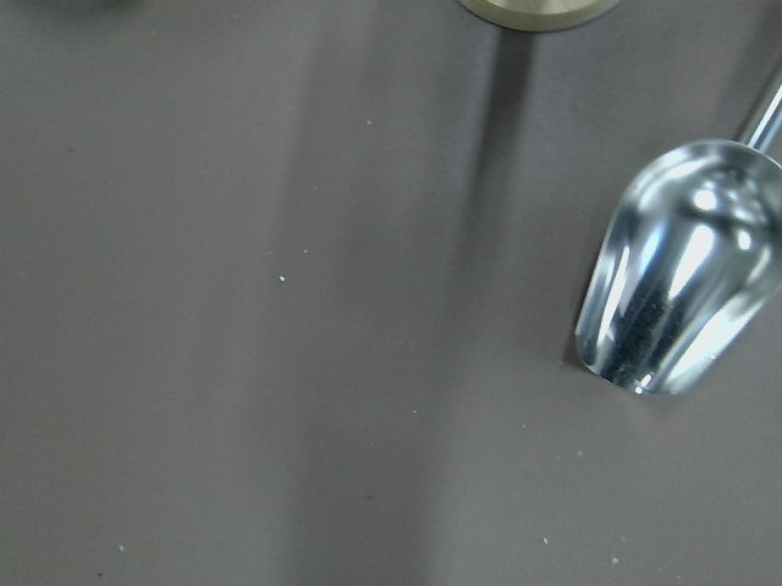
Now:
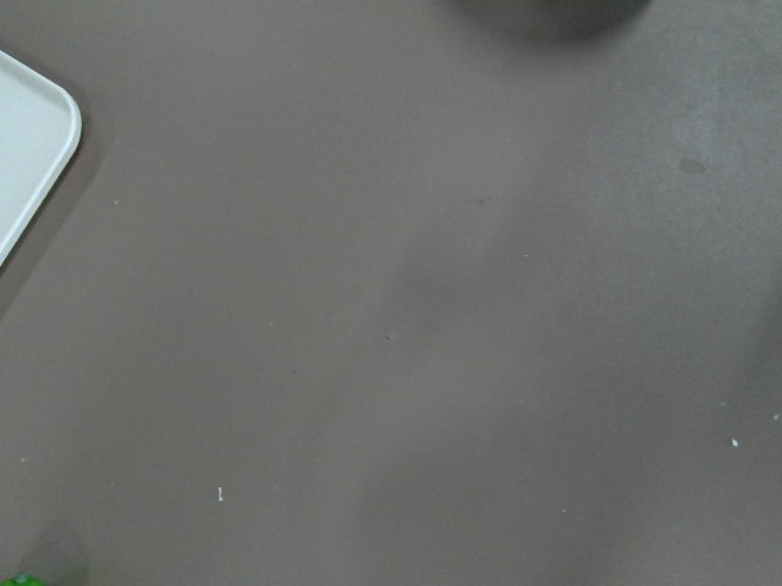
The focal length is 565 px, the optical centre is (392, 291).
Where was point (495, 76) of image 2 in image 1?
[58, 50]
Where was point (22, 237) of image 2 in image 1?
out of view
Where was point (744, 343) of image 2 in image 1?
[272, 205]
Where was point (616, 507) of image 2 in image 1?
[209, 352]
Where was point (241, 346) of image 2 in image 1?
out of view
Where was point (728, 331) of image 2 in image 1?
[260, 200]
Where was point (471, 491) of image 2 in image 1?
[104, 377]
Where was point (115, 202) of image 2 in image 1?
out of view
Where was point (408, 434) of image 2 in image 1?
[48, 350]
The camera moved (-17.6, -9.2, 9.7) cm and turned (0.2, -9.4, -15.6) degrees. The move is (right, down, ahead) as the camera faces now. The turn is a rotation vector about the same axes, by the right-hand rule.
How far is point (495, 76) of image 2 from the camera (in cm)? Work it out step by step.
Same point in image 1: (58, 50)
Lens distortion: small
Corrected for the turn = (58, 50) rotated by (-0.2, 9.4, 15.6) degrees = (241, 5)
Disparity in x = 241 - 495 = -254 px
Pixels from centre = 241 - 392 = -151 px
Depth = (focal length * move right - pixels from centre * move ahead) / disparity = (565 * (-17.6) - (-151) * 9.7) / (-254) = (-9944 - (-1464.7)) / (-254) = -8479.3 / (-254) = 33.4 cm
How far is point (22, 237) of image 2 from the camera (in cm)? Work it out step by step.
Same point in image 1: out of view, so can't triangulate
Estimated depth: about 38.5 cm
